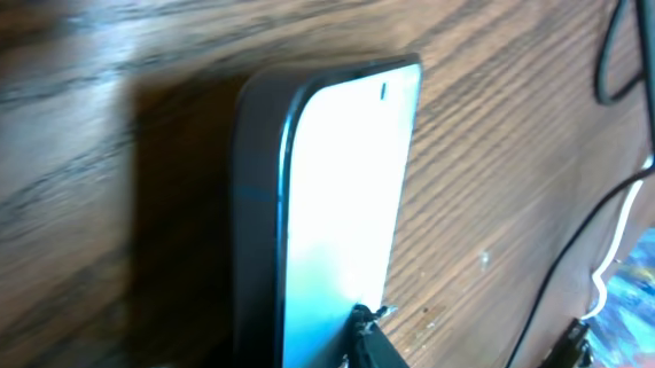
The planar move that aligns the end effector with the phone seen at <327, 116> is 0.3 inches right and 2.3 inches up.
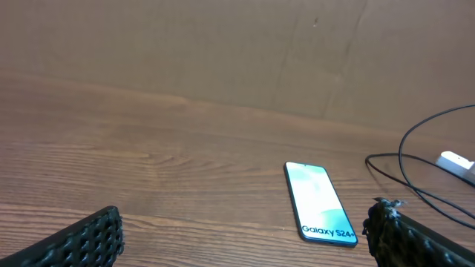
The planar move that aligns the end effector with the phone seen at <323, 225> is 4.5 inches right and 6.9 inches down.
